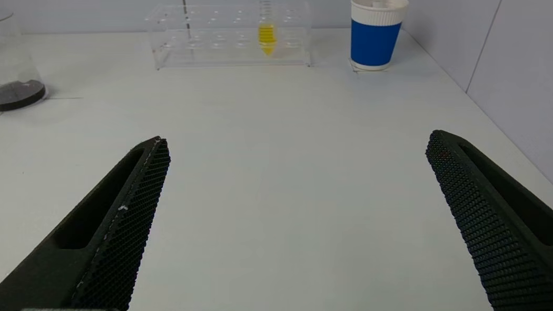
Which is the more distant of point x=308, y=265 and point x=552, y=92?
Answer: Point x=552, y=92.
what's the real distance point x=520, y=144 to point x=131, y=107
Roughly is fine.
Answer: 442 mm.
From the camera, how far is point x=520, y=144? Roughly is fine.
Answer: 354 mm.
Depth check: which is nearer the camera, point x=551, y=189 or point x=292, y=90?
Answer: Point x=551, y=189.
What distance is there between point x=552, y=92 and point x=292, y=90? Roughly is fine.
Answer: 274 mm.
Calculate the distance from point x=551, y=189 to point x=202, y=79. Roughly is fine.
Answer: 418 mm.
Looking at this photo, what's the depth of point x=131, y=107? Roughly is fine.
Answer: 427 mm.
